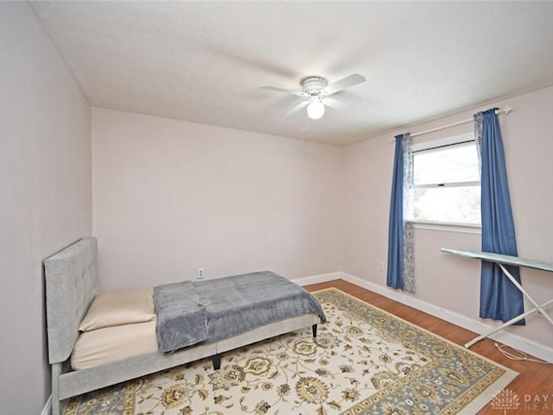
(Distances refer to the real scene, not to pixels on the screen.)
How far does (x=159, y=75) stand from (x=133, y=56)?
0.26 metres

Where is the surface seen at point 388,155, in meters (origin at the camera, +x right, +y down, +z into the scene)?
(1.75, -0.82, 3.60)

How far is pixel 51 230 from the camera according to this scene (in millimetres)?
1687

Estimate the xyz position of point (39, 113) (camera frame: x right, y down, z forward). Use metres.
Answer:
(-1.46, -0.58, 1.54)

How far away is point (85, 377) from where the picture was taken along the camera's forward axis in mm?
1694

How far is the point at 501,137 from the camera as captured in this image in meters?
2.33

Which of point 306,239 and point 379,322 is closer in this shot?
point 379,322

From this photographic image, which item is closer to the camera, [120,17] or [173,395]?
[120,17]

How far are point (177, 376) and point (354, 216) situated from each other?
135 inches

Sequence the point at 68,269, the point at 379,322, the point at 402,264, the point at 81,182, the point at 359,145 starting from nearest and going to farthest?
the point at 68,269, the point at 81,182, the point at 379,322, the point at 402,264, the point at 359,145

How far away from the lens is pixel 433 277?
3000 mm

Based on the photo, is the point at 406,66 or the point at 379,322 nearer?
the point at 406,66

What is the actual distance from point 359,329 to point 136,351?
7.15ft

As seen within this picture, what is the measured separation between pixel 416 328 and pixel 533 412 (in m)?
1.10

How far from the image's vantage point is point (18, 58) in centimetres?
131

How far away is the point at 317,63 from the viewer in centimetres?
183

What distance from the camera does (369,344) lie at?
2.38m

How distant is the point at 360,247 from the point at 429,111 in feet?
7.74

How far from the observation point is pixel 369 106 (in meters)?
2.62

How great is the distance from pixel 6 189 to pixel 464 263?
12.8 ft

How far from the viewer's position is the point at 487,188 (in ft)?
7.92

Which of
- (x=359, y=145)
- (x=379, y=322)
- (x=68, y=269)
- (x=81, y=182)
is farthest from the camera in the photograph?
(x=359, y=145)

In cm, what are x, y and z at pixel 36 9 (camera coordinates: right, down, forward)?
(-136, -113, 141)
